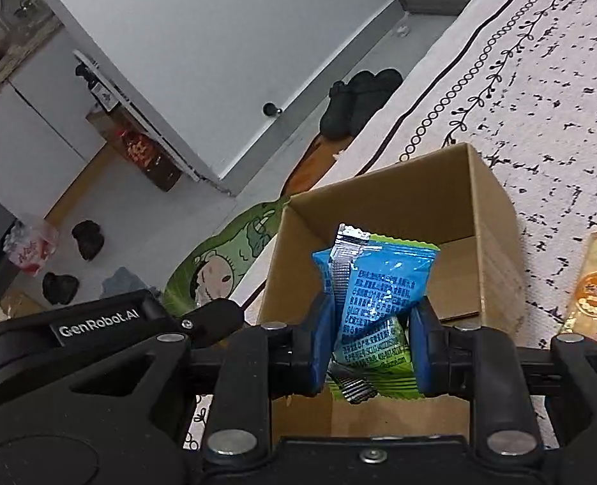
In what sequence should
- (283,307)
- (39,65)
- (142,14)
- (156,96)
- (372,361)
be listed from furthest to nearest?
(39,65) > (156,96) > (142,14) > (283,307) > (372,361)

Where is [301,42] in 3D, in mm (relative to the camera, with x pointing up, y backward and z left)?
(629, -1419, 2)

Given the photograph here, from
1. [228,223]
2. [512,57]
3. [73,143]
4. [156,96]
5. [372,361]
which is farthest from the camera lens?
[73,143]

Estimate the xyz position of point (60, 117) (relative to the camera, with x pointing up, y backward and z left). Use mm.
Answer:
(590, -2163, 1234)

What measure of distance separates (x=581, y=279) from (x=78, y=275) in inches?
74.89

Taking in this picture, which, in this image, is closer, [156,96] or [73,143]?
[156,96]

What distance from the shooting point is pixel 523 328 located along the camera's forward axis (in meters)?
0.259

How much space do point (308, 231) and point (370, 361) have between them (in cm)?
25.6

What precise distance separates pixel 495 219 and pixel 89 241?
1811 mm

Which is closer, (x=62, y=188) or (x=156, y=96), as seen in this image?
(x=156, y=96)

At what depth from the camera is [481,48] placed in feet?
1.508

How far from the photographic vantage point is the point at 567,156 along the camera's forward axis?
1.095ft

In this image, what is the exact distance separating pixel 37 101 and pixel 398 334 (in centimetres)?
246.7

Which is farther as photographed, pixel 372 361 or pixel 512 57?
pixel 512 57

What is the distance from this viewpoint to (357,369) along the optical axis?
5.06 inches

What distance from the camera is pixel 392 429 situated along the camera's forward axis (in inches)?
11.93

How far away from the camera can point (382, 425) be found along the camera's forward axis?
309 mm

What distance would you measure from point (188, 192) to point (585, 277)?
1.517m

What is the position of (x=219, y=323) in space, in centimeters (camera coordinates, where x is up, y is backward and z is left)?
(-3.4, -19.3, 3.3)

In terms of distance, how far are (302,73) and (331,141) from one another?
0.989 feet

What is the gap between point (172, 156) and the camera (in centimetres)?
160.7

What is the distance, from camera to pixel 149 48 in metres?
1.189

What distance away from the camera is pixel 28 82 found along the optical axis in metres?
1.999
